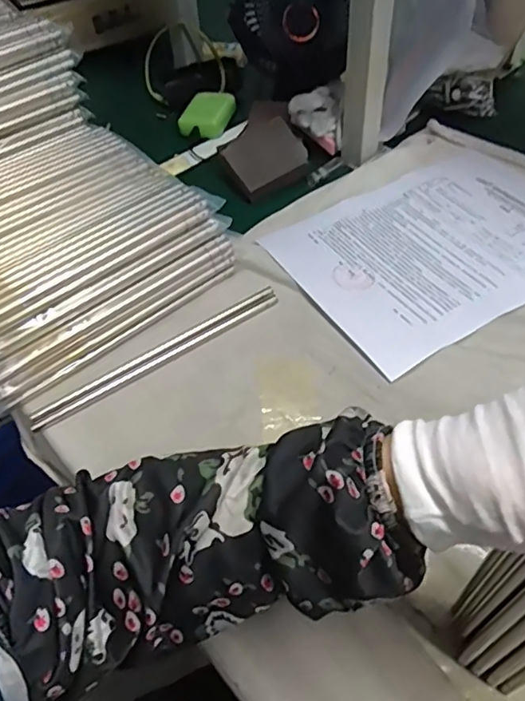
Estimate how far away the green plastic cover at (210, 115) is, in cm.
70.3
